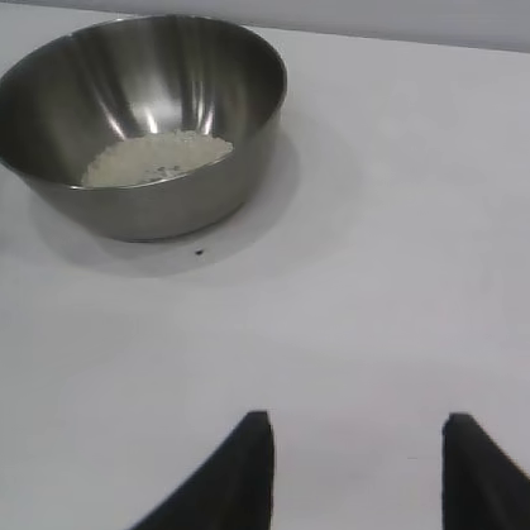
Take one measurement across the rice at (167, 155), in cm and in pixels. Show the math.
True span ≈ 11.0 cm
Opposite edges: (85, 172), (232, 143)
Span in pixels = √((232 - 85)² + (172 - 143)²) = 150 px
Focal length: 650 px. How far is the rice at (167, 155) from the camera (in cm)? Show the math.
Depth = focal length × true span / span in pixels = 650 × 11.0 / 150 = 47.7 cm
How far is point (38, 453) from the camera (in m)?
0.343
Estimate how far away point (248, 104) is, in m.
0.499
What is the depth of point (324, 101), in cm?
56.3
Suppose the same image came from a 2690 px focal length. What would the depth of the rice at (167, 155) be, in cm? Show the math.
Depth = focal length × true span / span in pixels = 2690 × 11.0 / 150 = 197.3 cm
